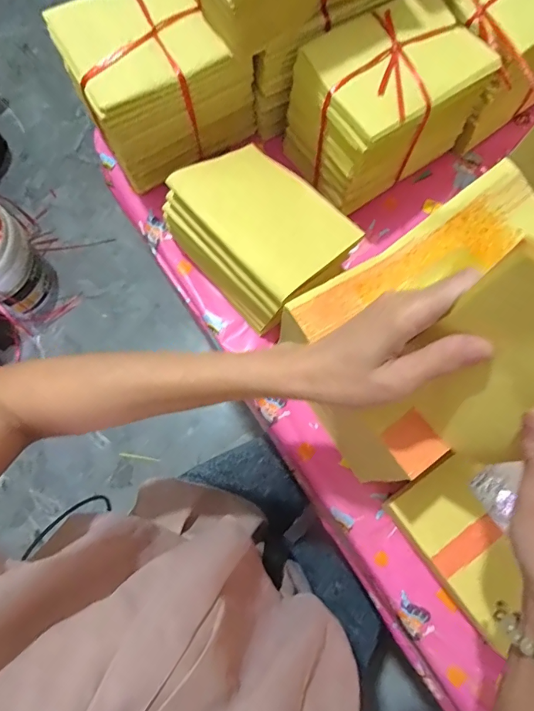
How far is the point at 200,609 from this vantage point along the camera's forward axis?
0.26 meters

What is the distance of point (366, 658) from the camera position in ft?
1.83

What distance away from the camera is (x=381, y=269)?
379 mm

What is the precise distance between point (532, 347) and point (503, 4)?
41.2 centimetres

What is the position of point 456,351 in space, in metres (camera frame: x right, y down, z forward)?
(0.107, -0.002, 0.250)

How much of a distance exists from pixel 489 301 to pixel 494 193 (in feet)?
0.66

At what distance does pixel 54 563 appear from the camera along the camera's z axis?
0.25 m

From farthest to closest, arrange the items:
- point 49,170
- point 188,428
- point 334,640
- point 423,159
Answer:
point 49,170 > point 188,428 > point 423,159 > point 334,640

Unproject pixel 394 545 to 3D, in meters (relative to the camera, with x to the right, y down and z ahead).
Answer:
(0.127, 0.190, 0.439)

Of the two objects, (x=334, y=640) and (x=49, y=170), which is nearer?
(x=334, y=640)

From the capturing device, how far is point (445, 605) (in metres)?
0.43

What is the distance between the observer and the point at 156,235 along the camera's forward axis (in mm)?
529

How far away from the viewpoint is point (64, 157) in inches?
55.52

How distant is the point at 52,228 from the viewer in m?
1.36

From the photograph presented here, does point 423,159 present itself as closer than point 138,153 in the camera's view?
No

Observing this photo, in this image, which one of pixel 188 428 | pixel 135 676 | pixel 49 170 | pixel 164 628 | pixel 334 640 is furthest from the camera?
pixel 49 170

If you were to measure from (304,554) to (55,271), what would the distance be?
3.606 ft

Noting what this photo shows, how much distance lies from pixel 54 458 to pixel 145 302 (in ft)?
1.63

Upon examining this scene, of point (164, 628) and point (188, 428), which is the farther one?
point (188, 428)

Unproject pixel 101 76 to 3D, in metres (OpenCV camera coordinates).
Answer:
(-0.155, -0.261, 0.425)

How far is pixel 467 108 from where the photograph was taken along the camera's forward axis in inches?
18.79

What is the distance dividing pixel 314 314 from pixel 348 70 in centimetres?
24.7

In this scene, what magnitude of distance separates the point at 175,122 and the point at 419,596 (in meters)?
0.54
